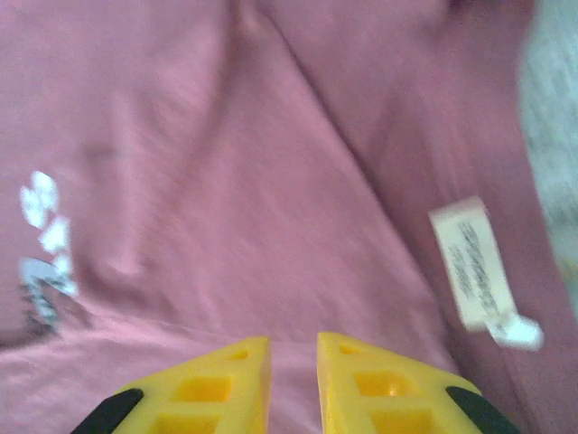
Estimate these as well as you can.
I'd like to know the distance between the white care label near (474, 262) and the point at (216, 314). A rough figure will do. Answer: 114 mm
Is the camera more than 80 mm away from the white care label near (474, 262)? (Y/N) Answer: Y
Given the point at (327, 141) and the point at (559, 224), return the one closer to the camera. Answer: the point at (559, 224)
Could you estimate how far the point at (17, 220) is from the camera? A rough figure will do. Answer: 231 mm
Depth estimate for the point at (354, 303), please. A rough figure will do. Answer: 139 mm
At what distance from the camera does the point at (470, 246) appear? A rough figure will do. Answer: 120 mm
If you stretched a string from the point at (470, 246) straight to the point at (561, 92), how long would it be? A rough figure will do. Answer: 54 mm
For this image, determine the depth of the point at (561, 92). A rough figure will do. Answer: 106 mm
